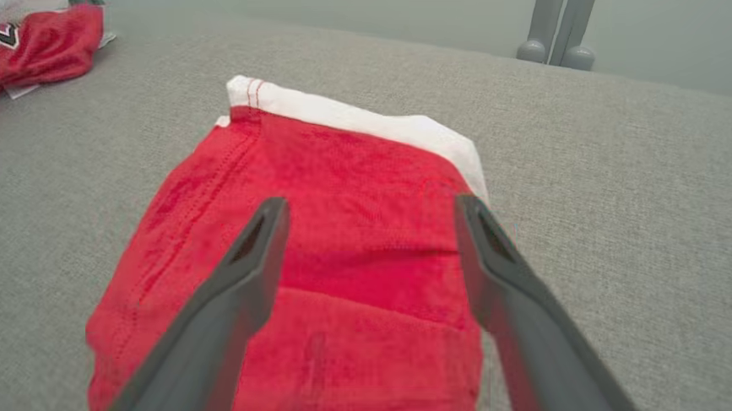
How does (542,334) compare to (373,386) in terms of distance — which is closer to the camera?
(542,334)

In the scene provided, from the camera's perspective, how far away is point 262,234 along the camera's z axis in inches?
3.73

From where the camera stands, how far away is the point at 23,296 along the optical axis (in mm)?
221

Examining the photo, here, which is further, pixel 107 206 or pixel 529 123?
pixel 529 123

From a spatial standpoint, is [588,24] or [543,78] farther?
[588,24]

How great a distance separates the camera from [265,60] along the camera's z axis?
1.190ft

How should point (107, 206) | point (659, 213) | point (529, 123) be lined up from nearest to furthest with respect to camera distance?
point (659, 213) < point (107, 206) < point (529, 123)

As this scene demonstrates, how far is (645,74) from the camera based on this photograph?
56.9cm

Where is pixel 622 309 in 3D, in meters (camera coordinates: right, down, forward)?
(0.116, 0.047, 0.193)

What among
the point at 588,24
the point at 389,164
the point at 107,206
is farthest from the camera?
the point at 588,24

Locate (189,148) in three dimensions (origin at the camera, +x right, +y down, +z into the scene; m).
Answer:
(-0.122, -0.039, 0.283)

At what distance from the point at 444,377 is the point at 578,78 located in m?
0.294

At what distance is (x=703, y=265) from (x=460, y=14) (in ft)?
1.688

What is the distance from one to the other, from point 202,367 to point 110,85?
368 mm

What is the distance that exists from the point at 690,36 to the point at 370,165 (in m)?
0.561

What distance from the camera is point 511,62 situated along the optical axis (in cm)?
36.0

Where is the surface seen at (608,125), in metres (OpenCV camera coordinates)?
(0.163, -0.054, 0.281)

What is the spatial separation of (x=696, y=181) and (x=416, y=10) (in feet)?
1.645

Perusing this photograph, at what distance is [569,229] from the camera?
22.2cm

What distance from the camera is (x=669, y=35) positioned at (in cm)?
52.1

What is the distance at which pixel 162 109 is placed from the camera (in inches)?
12.45

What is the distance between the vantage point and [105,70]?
36.8 cm

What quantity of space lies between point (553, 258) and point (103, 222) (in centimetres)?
25.4
